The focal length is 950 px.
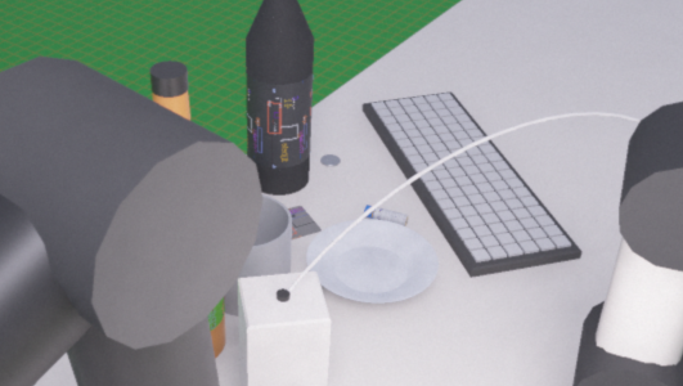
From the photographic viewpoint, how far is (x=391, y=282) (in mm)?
1013

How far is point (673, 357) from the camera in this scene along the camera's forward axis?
2.277 ft

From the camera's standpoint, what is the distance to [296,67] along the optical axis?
104.4cm

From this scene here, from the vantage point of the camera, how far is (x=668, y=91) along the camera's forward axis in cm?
138.2

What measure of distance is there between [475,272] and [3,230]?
0.679 m

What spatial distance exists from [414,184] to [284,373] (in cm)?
40.3

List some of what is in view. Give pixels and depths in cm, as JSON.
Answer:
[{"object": "keyboard", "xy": [470, 187], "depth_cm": 114.0}, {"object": "bottle", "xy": [279, 77], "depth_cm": 104.5}, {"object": "plate", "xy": [373, 261], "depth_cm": 103.9}, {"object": "battery", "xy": [387, 215], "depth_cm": 109.5}]

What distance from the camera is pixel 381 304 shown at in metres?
0.990

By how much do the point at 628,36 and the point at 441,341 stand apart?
767 mm

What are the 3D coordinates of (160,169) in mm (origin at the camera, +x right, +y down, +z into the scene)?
(-78, -10, 404)

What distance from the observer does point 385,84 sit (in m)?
1.368

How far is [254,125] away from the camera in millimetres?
1094

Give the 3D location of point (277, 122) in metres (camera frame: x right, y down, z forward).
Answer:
(-0.073, -0.079, 1.078)

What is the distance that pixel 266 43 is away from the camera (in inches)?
40.48
